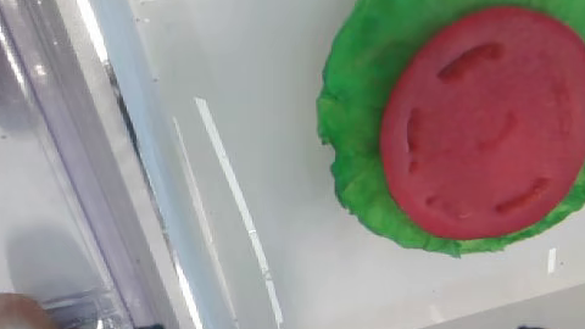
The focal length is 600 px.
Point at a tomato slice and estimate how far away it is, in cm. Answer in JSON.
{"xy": [494, 111], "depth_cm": 20.4}
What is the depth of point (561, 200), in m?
0.220
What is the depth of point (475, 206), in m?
0.217
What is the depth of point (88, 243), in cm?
22.9
